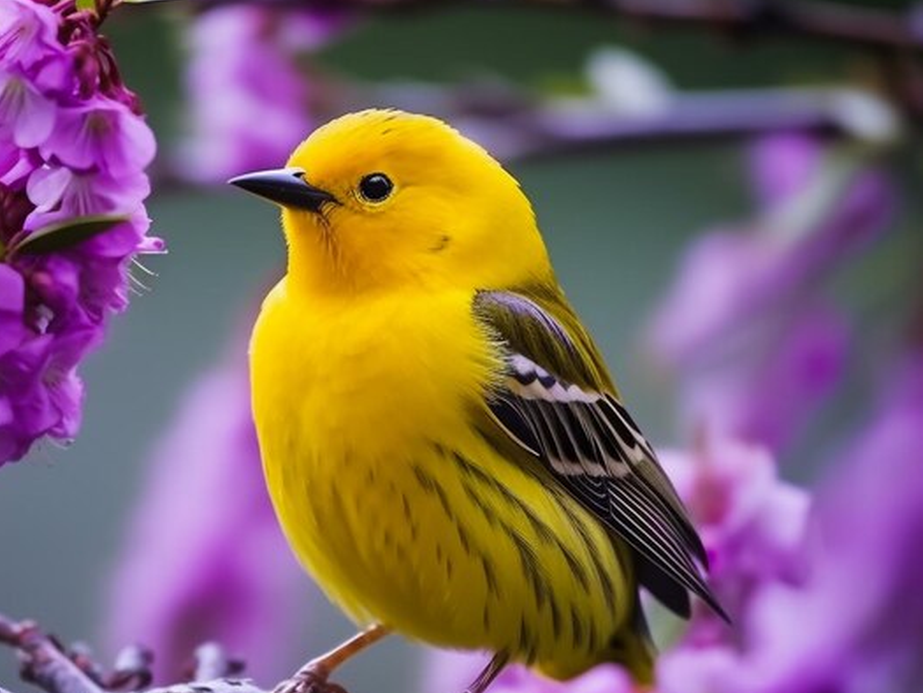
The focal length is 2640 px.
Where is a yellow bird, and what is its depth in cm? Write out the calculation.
Pixel: (447, 426)
Opposite edges: (341, 120), (537, 669)
Size in the image = sqrt((537 - 341)^2 + (669 - 120)^2) = 583 px
Physical size: about 7.7 cm
Depth = focal length * physical size / size in the image = 2640 * 7.7 / 583 = 34.9 cm
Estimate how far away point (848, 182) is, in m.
0.375
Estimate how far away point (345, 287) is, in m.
0.350
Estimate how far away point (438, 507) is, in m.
0.335
